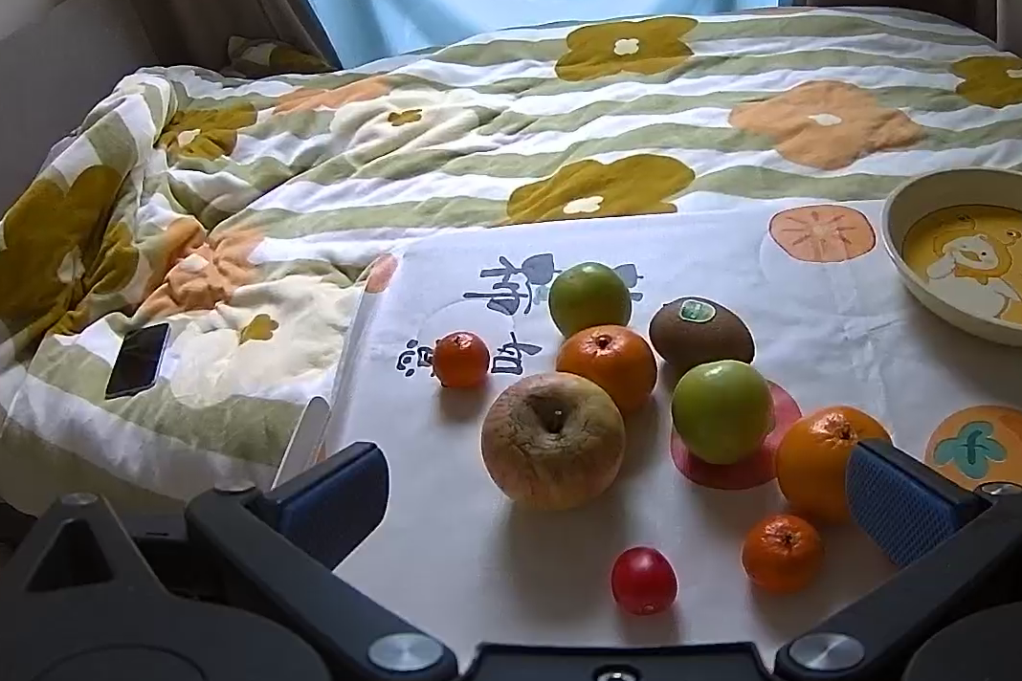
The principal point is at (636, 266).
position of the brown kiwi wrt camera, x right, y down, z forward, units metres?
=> 0.043, 0.028, 0.419
